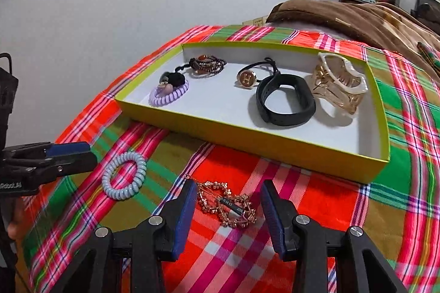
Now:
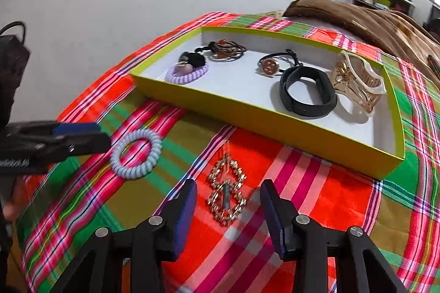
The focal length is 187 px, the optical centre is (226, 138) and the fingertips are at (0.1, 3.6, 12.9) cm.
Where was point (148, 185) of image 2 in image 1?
[136, 205]
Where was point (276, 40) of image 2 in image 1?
[255, 50]
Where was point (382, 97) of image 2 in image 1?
[366, 95]
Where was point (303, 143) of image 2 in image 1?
[281, 154]
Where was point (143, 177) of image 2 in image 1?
[131, 198]
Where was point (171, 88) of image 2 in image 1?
[151, 111]
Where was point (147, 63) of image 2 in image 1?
[132, 86]
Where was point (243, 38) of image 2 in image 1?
[223, 51]
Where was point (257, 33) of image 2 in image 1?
[236, 45]
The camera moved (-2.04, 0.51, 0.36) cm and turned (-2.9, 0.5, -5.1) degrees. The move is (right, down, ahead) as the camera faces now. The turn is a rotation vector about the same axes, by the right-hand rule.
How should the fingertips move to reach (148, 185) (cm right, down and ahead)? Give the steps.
In image 1: (136, 205)
Lens distortion: too large to triangulate
Depth: about 13.8 cm
Right of the camera: about -6.4 cm
Down from the camera: about 3.8 cm
From the fingertips = (right, down, depth) - fingertips = (-6.4, 3.8, 13.8) - (0.1, 3.6, 12.9) = (-6.5, 0.2, 0.9) cm
Between the fingers? no
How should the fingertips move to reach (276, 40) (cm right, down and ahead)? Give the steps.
In image 1: (255, 50)
Lens distortion: too large to triangulate
Depth: about 22.3 cm
Right of the camera: about 6.7 cm
Down from the camera: about -13.4 cm
From the fingertips = (right, down, depth) - fingertips = (6.7, -13.4, 22.3) - (0.1, 3.6, 12.9) = (6.6, -17.0, 9.4) cm
Between the fingers? no
